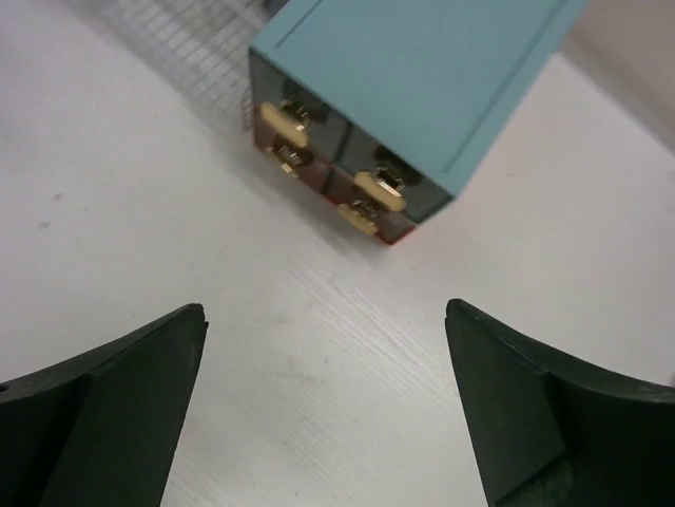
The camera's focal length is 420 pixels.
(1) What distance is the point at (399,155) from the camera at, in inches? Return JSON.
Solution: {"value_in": 10.1}
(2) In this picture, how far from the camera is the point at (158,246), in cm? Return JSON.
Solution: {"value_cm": 36.5}
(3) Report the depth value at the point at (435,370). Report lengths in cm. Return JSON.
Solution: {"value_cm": 38.3}
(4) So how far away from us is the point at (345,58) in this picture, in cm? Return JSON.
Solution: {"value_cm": 26.3}
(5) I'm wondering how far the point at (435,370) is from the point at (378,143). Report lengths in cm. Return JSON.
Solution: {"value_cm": 22.4}
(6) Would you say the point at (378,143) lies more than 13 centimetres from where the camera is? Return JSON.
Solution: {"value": true}
